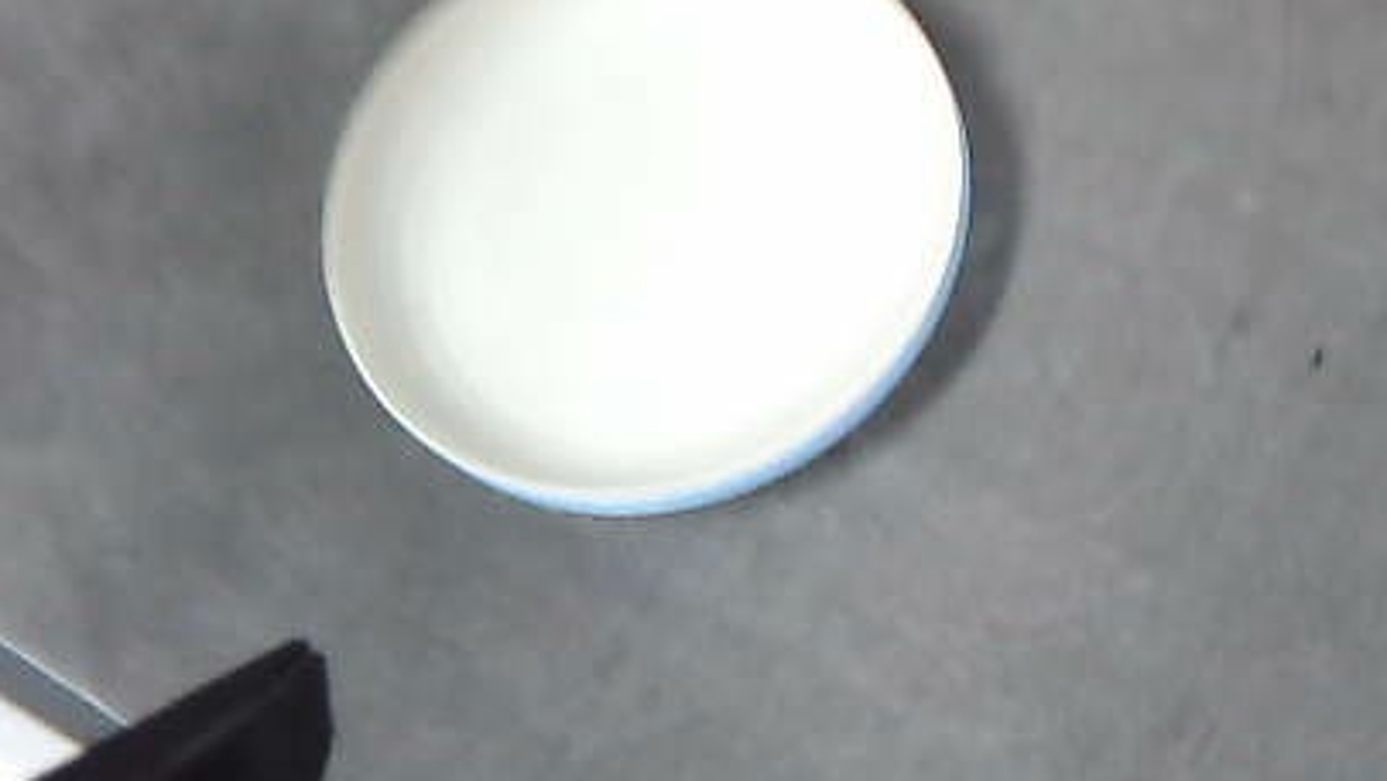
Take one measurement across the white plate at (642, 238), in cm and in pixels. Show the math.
Actual size ≈ 20.4 cm
Edges: (352, 357), (937, 65)
Apparent size = √((937 − 352)² + (357 − 65)²) = 654 px
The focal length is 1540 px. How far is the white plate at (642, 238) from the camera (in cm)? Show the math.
Depth = focal length × actual size ÷ apparent size = 1540 × 20.4 ÷ 654 = 48.0 cm
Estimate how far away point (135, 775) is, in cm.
9.8
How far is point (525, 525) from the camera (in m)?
0.478
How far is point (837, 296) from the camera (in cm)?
47.6
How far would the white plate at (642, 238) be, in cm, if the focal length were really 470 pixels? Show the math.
Depth = focal length × actual size ÷ apparent size = 470 × 20.4 ÷ 654 = 14.7 cm
